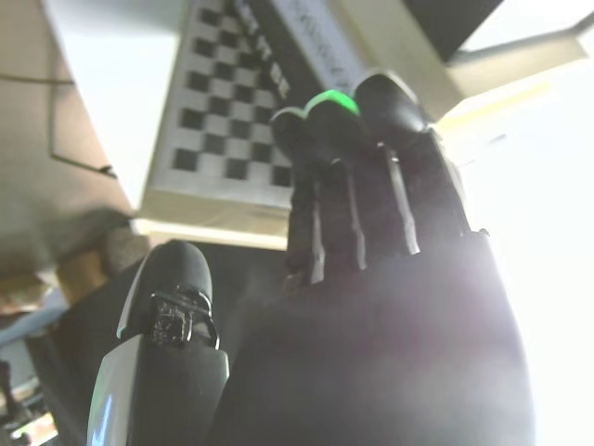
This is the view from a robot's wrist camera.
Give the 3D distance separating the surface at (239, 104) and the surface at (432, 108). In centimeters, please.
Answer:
14.6 centimeters
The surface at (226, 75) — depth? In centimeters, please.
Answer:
23.6 centimeters
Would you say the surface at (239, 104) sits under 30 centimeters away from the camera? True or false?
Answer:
true
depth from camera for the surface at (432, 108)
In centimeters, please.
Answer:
15.0 centimeters
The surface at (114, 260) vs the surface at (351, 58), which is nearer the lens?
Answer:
the surface at (351, 58)
